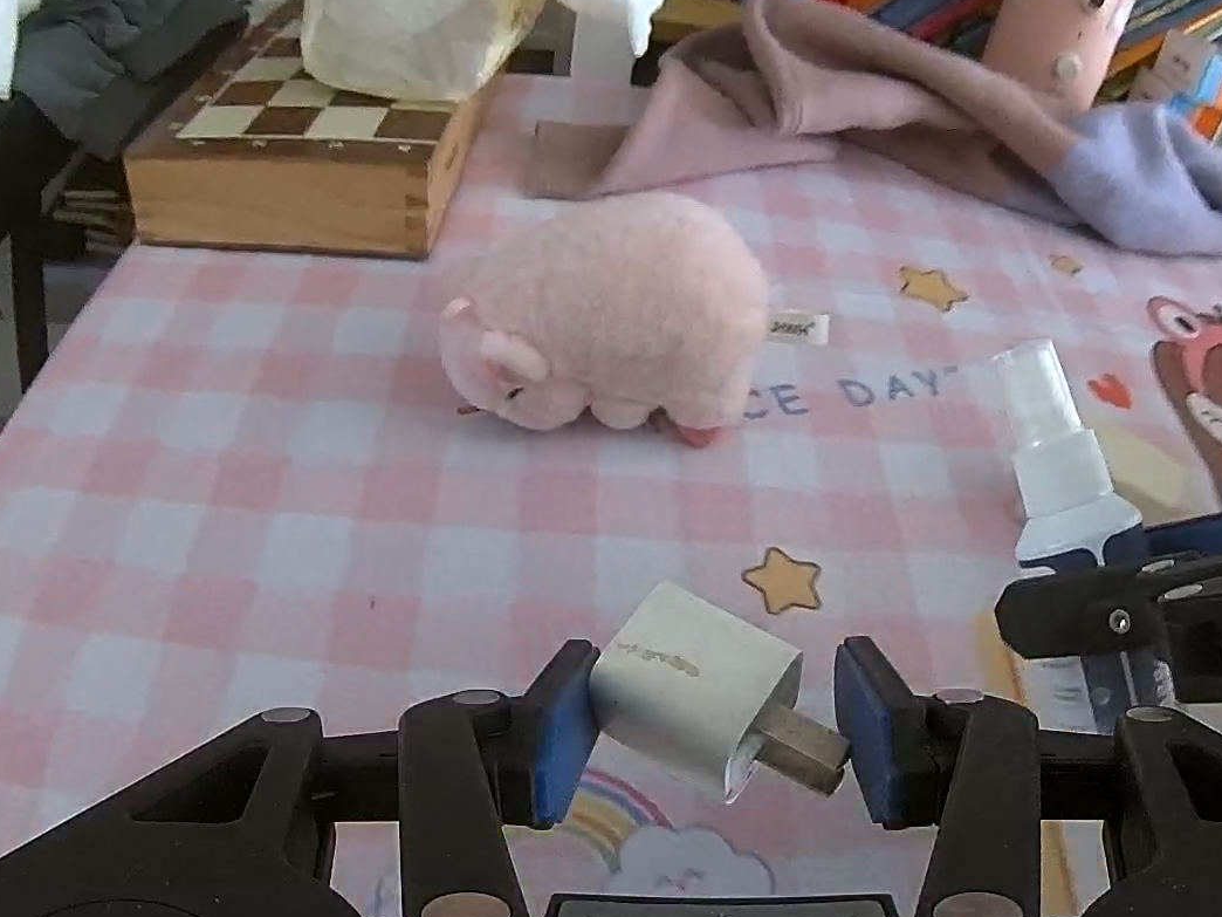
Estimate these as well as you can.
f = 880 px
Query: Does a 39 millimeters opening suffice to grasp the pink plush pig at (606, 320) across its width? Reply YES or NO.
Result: NO
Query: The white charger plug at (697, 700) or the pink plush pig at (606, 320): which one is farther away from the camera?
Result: pink plush pig
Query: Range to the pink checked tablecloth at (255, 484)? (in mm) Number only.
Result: 256
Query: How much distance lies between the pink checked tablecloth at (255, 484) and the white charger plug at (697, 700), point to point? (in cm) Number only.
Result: 19.9
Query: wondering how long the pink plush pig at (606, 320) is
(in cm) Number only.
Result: 10.5
